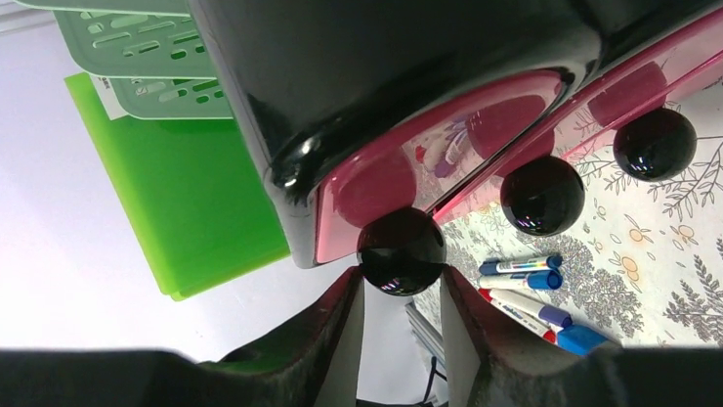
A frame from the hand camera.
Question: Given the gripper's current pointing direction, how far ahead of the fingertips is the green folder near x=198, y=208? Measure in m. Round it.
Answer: Approx. 0.21 m.

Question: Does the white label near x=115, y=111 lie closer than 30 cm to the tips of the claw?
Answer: no

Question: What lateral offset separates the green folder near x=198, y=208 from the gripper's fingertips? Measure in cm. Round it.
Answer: Should be 22 cm to the left.

